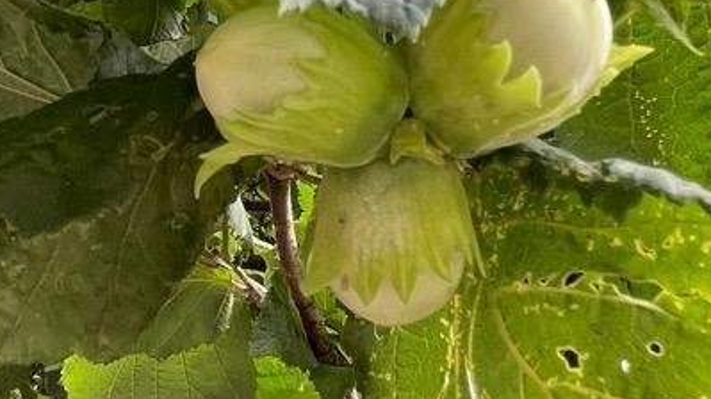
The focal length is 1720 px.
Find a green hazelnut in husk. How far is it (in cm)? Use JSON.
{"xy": [302, 84], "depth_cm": 17.1}
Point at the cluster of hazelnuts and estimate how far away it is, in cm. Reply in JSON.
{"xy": [442, 79], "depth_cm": 17.4}
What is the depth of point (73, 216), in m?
0.20
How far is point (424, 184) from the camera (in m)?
0.18
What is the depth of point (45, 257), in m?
0.20
